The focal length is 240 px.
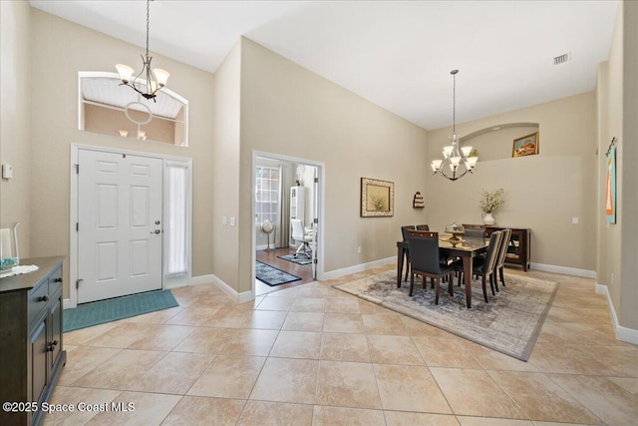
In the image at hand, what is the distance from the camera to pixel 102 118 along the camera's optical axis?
326 cm

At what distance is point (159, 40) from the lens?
3.25 meters

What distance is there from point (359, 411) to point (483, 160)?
646 cm

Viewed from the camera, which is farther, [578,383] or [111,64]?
[111,64]

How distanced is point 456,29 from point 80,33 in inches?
183

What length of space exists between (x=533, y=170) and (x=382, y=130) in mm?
3307

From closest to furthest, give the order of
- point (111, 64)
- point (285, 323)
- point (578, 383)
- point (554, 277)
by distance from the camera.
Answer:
1. point (578, 383)
2. point (285, 323)
3. point (111, 64)
4. point (554, 277)

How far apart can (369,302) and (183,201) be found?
3.19m

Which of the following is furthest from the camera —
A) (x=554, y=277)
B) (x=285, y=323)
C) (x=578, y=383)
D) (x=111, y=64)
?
(x=554, y=277)

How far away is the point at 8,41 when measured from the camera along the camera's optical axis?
2.17 metres

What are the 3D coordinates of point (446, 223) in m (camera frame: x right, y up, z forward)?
(3.38, -0.29, 6.41)

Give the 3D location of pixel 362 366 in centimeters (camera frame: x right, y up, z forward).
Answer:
(35, -124, 195)

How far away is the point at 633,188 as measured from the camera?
2.31 meters

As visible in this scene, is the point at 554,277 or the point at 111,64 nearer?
the point at 111,64

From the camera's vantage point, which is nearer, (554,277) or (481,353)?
(481,353)

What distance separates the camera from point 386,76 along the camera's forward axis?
4.09 meters

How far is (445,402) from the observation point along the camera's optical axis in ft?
5.23

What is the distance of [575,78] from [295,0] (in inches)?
190

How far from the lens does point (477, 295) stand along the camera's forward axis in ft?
11.4

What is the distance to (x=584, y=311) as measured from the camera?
2.98 m

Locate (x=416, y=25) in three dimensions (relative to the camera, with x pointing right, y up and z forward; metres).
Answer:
(1.19, 2.29, 2.94)

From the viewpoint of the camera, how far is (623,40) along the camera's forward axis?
2350 mm

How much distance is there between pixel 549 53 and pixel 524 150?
8.36 ft
